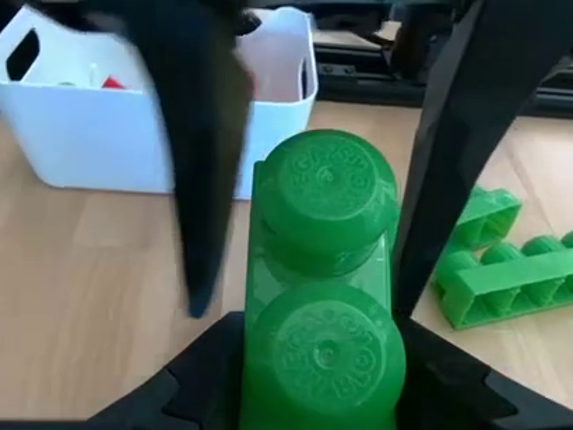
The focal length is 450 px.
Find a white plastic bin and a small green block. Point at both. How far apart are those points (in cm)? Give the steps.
White plastic bin: at (90, 134), depth ≈ 26.5 cm
Small green block: at (552, 274), depth ≈ 25.4 cm
Offset across the image ≈ 27.8 cm
Depth offset = 26.5 - 25.4 = 1.1 cm
Distance = sqrt(offset across the image^2 + depth offset^2) = sqrt(27.8^2 + 1.1^2) = 27.8 cm
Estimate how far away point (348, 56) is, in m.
0.42
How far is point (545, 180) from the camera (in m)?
0.36
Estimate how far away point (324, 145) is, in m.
0.09
